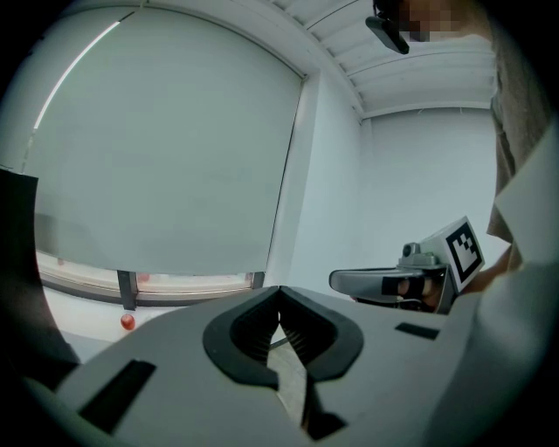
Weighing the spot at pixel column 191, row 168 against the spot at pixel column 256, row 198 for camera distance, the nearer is the spot at pixel column 191, row 168.
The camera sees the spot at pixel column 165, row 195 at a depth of 52 centimeters.
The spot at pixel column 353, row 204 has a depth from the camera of 133 centimeters.
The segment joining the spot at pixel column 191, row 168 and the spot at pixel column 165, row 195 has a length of 19 centimeters.
